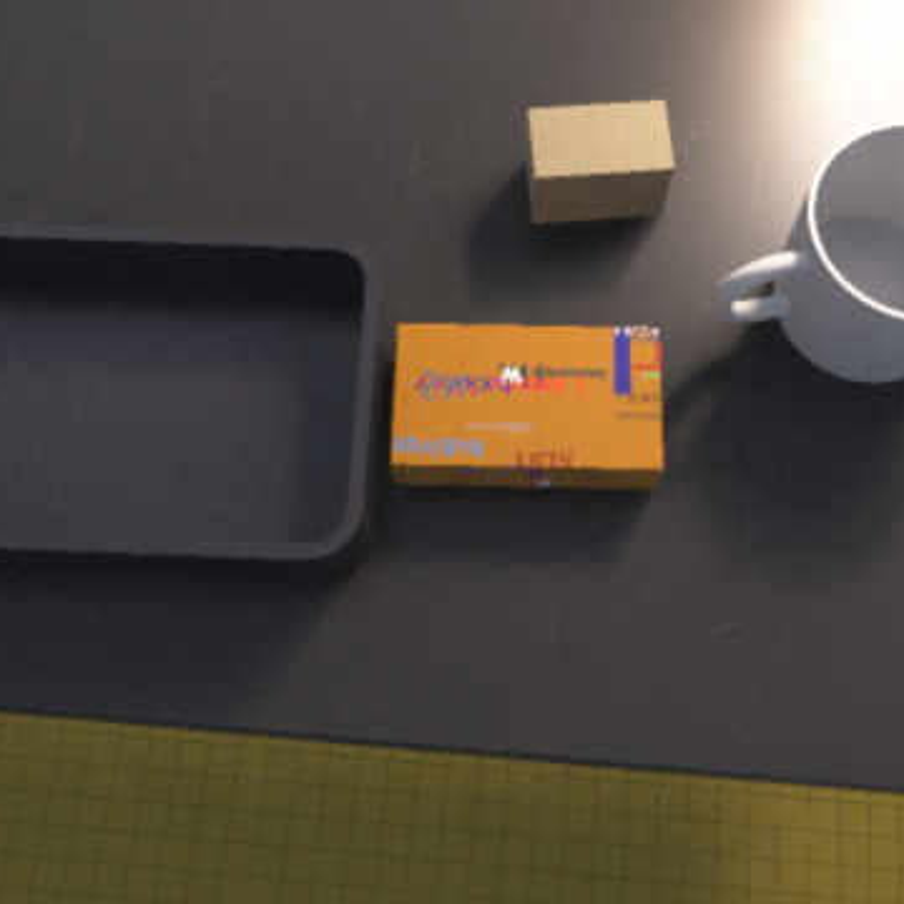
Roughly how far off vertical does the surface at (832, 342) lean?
3°
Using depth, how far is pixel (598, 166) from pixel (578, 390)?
105 mm
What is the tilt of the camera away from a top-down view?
18°
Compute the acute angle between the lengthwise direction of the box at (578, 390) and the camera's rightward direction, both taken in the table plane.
2°
